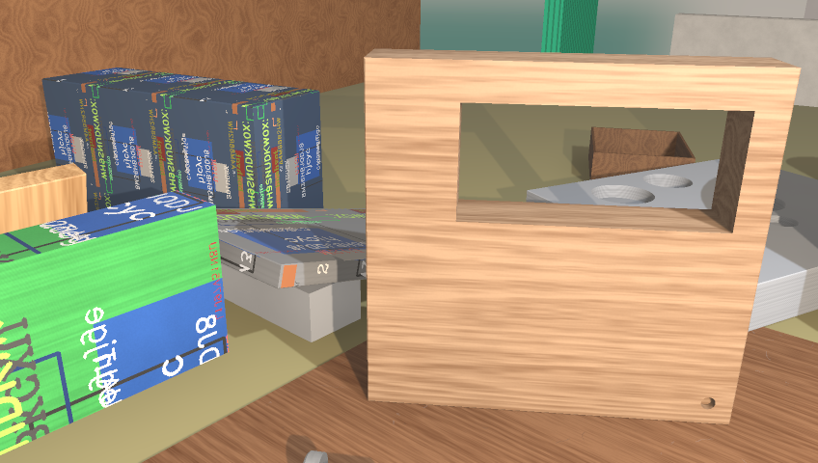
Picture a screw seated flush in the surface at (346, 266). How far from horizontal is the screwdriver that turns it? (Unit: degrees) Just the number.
0
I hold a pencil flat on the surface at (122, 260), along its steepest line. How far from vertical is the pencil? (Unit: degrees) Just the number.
0
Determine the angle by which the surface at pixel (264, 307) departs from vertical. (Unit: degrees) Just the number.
0
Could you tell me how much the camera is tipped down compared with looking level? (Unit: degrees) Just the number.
21
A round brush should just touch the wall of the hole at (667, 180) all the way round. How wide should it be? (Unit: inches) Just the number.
1.4
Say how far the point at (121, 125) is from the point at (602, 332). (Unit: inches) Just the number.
14.5
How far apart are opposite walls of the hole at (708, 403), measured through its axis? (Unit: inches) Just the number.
0.2
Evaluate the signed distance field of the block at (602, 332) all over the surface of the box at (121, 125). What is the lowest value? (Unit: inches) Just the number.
6.3
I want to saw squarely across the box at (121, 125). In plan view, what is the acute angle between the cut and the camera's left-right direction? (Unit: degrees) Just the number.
61
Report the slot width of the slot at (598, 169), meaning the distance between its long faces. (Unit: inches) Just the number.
1.9
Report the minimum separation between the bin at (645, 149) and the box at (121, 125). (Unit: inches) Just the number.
9.7
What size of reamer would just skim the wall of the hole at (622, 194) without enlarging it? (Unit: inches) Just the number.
1.7
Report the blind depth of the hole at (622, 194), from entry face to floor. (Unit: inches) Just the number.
0.4
